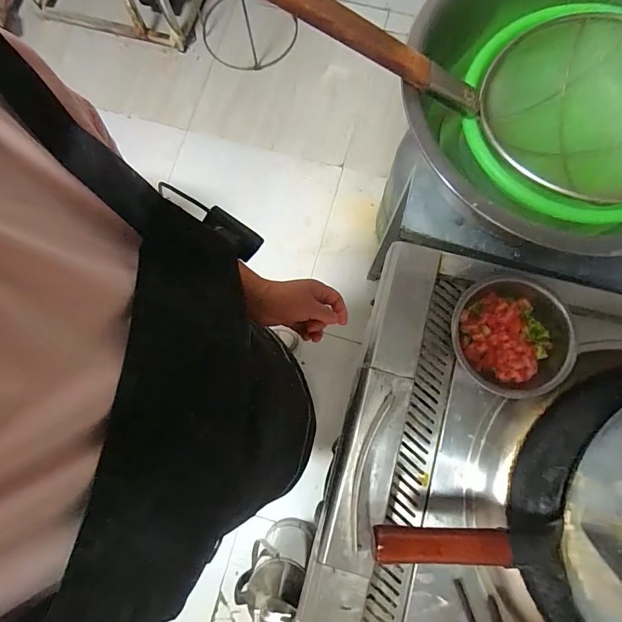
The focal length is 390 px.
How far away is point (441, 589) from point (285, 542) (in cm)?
67.4

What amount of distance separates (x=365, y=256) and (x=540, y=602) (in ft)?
3.40

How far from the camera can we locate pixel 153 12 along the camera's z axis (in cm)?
144.1

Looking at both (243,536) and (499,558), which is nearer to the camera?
(499,558)

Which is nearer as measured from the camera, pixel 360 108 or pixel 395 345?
pixel 395 345

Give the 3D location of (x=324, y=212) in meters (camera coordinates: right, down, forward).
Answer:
(0.049, -0.358, 1.421)

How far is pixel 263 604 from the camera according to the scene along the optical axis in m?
0.83

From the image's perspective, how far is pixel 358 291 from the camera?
1.33 m

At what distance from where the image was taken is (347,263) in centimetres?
134.0

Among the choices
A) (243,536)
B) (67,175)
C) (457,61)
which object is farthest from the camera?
(243,536)

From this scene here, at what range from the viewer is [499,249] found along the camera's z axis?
56.8cm

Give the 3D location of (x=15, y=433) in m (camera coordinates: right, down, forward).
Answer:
(-0.121, 0.050, 0.159)

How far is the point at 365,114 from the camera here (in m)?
1.41

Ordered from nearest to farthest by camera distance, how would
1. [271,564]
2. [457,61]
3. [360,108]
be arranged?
[457,61] < [271,564] < [360,108]

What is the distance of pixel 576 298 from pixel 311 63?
1.35 meters

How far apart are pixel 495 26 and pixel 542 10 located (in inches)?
2.22

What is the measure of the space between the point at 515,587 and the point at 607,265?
447 mm

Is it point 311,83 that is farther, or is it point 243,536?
point 311,83

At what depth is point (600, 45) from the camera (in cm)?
53.0

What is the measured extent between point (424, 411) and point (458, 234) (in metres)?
0.27

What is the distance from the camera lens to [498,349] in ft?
1.75

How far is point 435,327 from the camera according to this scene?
0.58 meters

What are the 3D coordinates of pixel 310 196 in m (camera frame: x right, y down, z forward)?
(-0.004, -0.421, 1.439)
